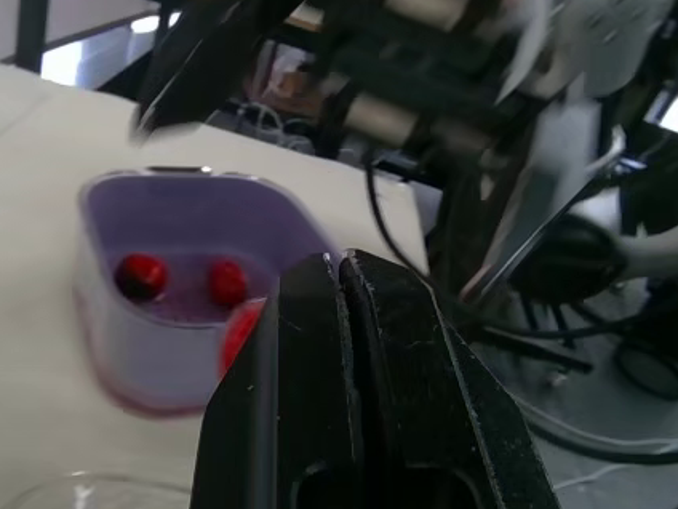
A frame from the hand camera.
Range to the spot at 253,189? around 16.7 inches
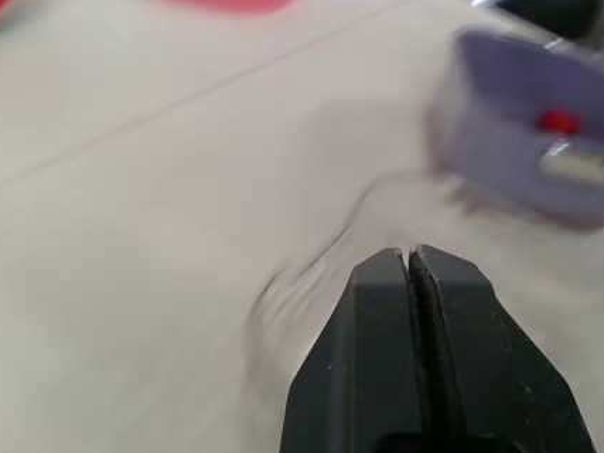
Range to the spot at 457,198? around 14.7 inches
